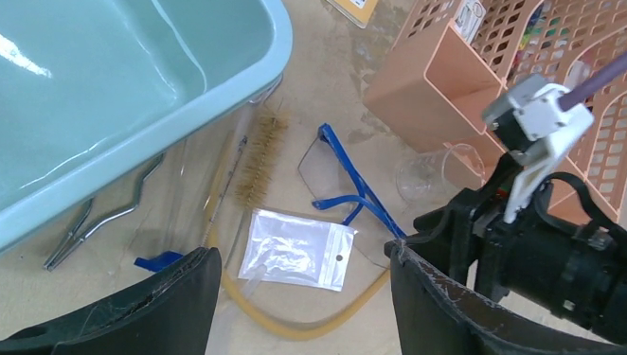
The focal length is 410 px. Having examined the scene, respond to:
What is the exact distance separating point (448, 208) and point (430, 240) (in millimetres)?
37

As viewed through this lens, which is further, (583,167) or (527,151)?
(583,167)

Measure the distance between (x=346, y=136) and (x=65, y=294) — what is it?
0.861 feet

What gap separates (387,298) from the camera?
0.404 m

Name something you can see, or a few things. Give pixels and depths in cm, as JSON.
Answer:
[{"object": "bristle brush", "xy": [259, 161], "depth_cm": 34.7}, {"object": "teal bin", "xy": [239, 14], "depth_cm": 22.5}]

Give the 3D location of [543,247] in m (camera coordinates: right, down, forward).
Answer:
(0.135, 0.041, 0.234)

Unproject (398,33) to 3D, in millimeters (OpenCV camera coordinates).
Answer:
(92, -155, 441)

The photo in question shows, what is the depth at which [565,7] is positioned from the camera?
505 millimetres

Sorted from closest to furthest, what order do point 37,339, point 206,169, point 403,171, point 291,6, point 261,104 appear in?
point 37,339 → point 206,169 → point 261,104 → point 291,6 → point 403,171

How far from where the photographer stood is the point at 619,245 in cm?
21.1

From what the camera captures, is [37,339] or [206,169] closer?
[37,339]

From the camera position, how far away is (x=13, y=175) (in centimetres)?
26.8

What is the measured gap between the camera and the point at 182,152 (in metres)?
0.321

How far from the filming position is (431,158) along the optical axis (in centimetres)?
43.5

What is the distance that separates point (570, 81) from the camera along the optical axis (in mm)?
510

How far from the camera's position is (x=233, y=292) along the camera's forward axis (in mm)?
328

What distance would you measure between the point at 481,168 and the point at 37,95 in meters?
0.417

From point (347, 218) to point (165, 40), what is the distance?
215mm
